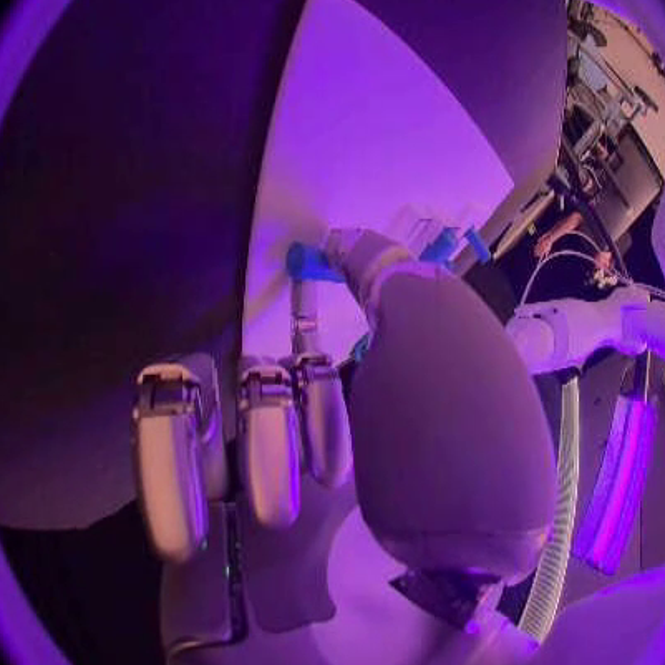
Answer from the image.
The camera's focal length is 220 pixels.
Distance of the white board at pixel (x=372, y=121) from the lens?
3.2 in.
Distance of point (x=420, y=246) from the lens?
6.9 in.
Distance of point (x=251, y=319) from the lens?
5.6 in.
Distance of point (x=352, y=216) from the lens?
4.9 in.
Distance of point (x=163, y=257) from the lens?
3.0 in.
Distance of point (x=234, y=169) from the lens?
2.8 in.
